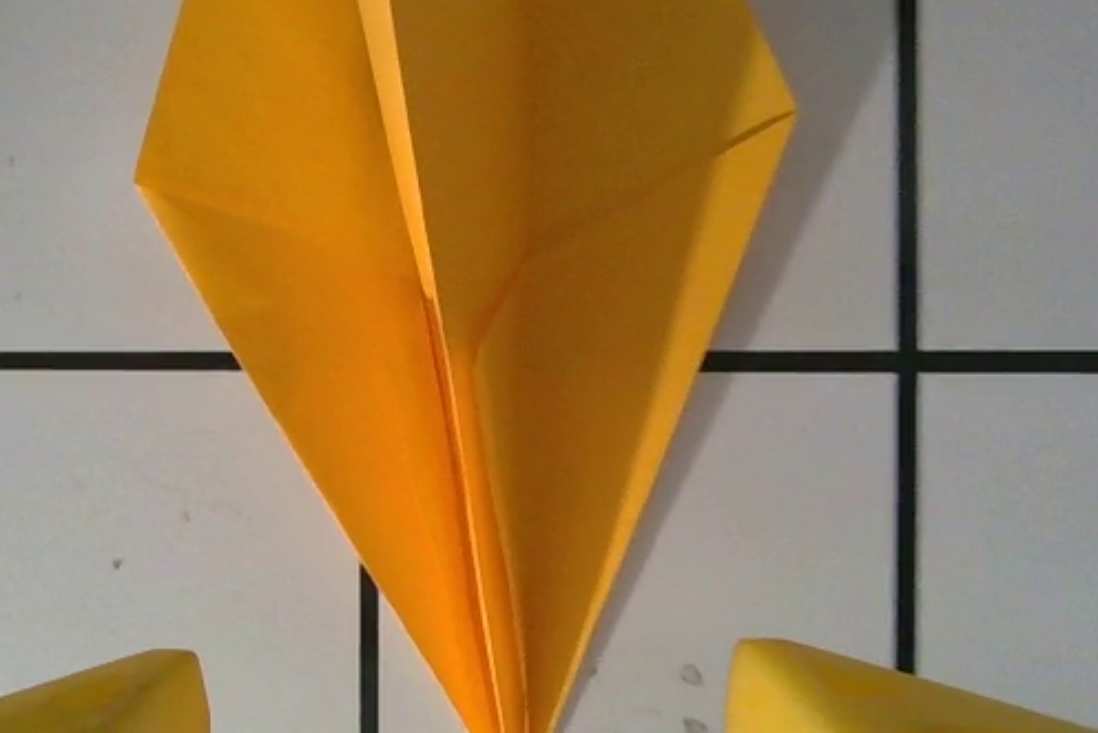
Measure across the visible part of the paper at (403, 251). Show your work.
Real span: about 10.4 cm
Endpoints: (142, 155), (698, 361)
Span in pixels = sqrt((698 - 142)^2 + (361 - 155)^2) = 593 px
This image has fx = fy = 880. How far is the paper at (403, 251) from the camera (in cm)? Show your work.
Distance = focal length * real span / span in pixels = 880 * 10.4 / 593 = 15.4 cm
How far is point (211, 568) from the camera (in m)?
0.181
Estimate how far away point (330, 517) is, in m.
0.176
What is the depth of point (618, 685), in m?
0.166
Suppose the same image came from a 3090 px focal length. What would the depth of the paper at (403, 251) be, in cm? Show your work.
Distance = focal length * real span / span in pixels = 3090 * 10.4 / 593 = 54.2 cm
